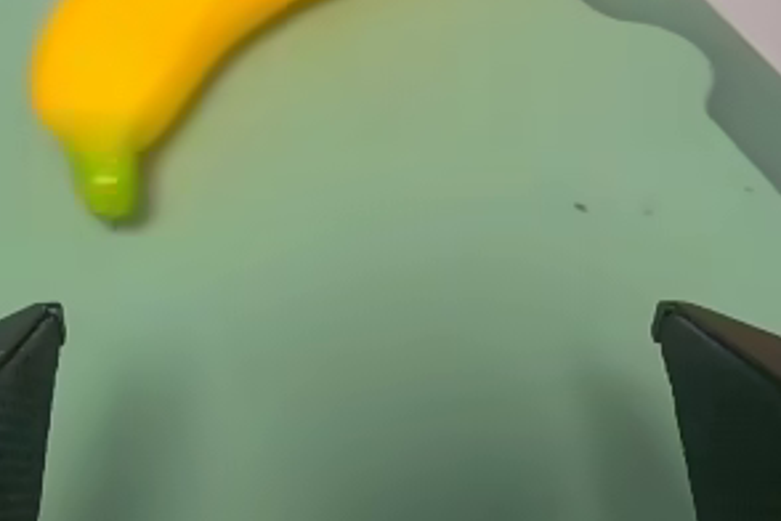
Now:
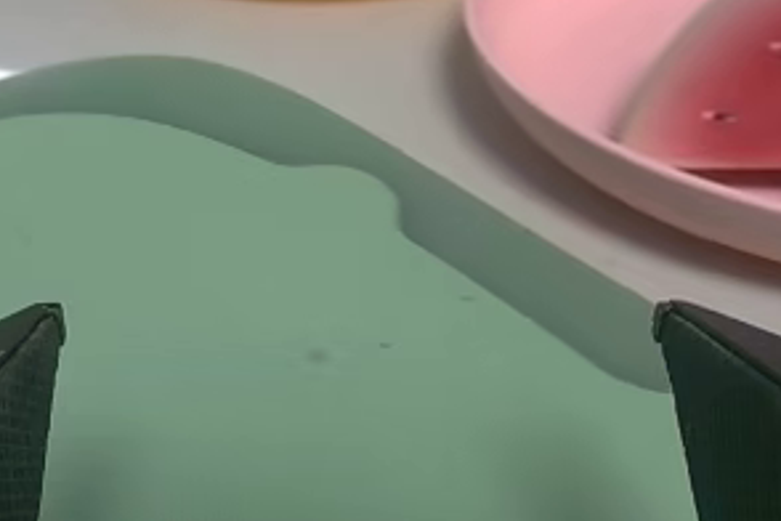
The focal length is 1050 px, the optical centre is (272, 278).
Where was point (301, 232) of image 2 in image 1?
[604, 84]
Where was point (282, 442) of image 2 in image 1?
[522, 270]
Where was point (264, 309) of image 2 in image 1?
[543, 146]
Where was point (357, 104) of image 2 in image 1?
out of view
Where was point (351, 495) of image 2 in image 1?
[572, 335]
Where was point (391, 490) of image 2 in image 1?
[612, 342]
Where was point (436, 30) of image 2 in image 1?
out of view
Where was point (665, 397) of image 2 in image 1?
out of view
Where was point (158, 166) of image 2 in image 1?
out of view
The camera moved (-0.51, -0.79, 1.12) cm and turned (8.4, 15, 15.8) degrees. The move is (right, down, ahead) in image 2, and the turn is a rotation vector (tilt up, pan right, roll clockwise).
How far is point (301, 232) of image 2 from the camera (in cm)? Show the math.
Same point in image 1: (604, 84)
Lens distortion: small
Without the rotation = (604, 84) rotated by (-8.4, -15, -15.8) degrees = (278, 202)
Disparity in y = 202 − 232 = -30 px
Pixels from centre = 202 − 278 = -76 px
Depth = (focal length × move down − pixels from centre × move ahead) ÷ disparity = (1050 × (-0.79) − (-76) × 1.12) ÷ (-30) = (-829.5 − (-85.12)) ÷ (-30) = -744.38 ÷ (-30) = 24.8 cm
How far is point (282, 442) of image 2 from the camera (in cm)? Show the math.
Same point in image 1: (522, 270)
Lens distortion: small
Without the rotation = (522, 270) rotated by (-8.4, -15, -15.8) degrees = (256, 393)
Disparity in y = 393 − 442 = -49 px
Pixels from centre = 393 − 278 = 115 px
Depth = (focal length × move down − pixels from centre × move ahead) ÷ disparity = (1050 × (-0.79) − 115 × 1.12) ÷ (-49) = (-829.5 − 128.8) ÷ (-49) = -958.3 ÷ (-49) = 19.6 cm
